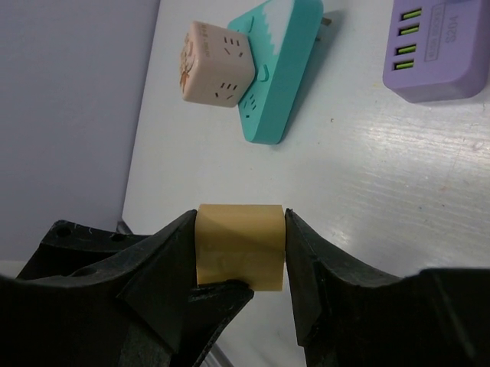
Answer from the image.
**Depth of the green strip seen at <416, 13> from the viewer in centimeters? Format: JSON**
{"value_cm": 18.1}

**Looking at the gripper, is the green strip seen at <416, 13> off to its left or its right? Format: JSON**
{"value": "right"}

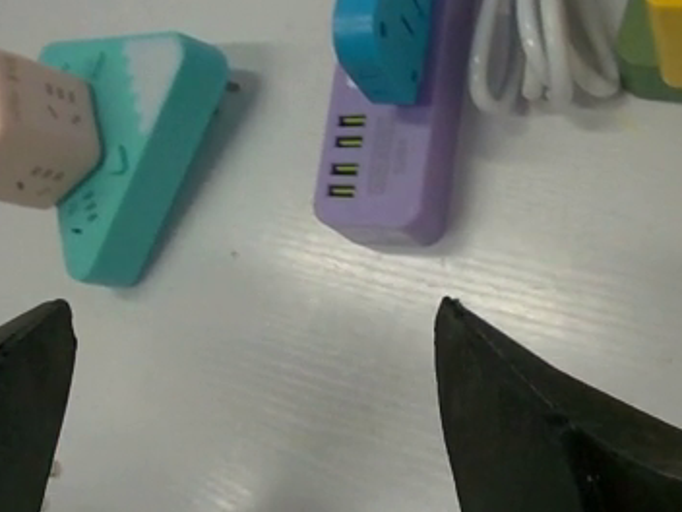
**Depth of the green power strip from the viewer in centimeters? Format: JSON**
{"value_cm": 27.2}

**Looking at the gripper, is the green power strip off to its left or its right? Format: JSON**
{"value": "right"}

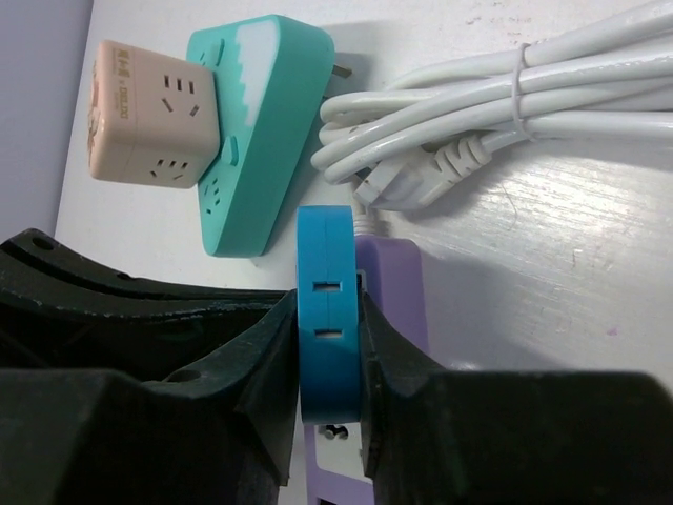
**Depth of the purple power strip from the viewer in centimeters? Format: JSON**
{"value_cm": 15.1}

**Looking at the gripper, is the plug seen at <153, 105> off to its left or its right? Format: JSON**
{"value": "left"}

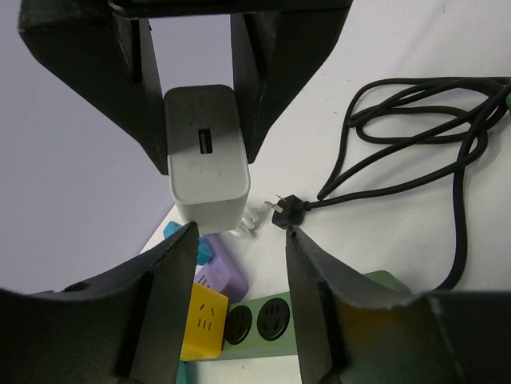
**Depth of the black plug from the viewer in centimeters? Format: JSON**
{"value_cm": 35.1}

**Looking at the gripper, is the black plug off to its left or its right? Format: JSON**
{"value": "right"}

